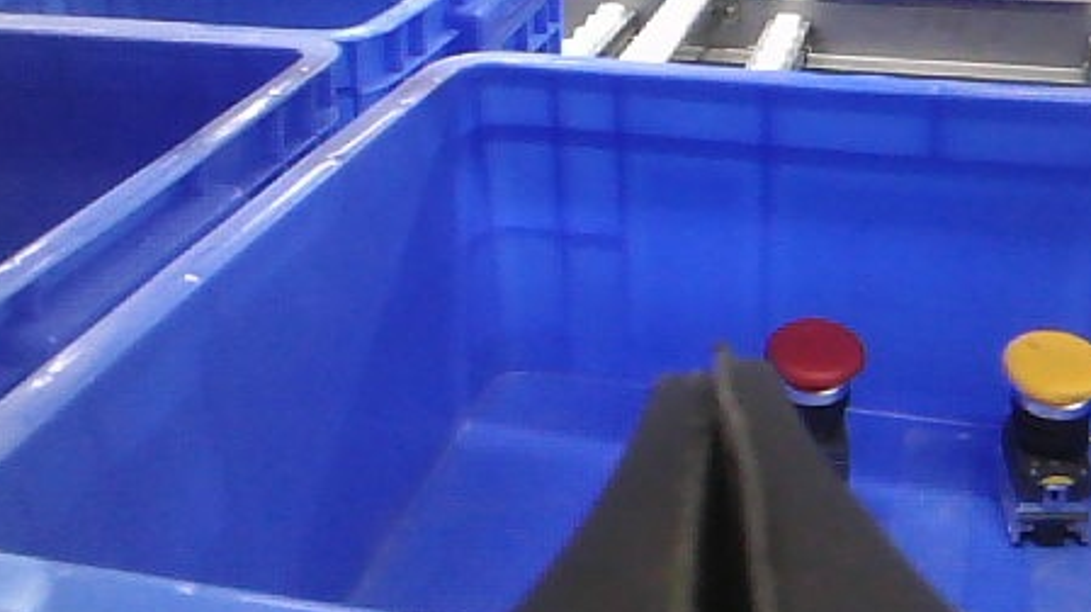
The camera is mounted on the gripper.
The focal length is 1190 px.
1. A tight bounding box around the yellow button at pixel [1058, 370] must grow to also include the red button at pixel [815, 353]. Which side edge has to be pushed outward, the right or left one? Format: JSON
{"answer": "left"}
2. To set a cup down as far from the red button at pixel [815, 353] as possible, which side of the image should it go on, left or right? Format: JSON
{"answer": "left"}
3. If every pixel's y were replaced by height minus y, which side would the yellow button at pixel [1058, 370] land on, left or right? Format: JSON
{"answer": "right"}
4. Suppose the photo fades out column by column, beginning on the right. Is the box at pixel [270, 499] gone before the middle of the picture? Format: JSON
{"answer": "no"}
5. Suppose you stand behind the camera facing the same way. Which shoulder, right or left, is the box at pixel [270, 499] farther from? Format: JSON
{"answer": "right"}
